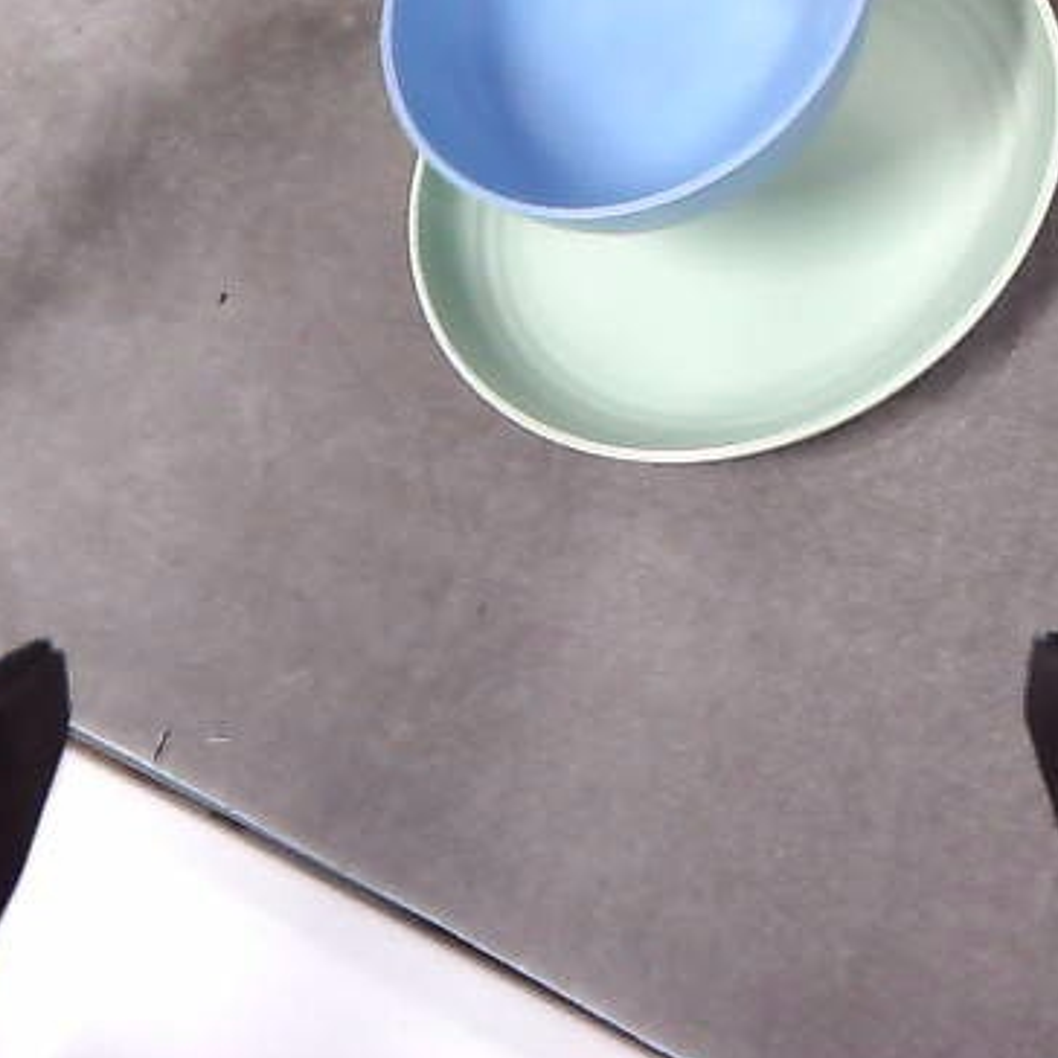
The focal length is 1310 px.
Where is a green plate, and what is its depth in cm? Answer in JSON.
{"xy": [733, 332], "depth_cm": 38.0}
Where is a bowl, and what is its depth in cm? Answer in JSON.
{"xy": [617, 65], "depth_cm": 40.2}
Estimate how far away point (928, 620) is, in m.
0.331
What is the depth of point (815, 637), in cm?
34.1
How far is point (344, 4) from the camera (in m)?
0.510
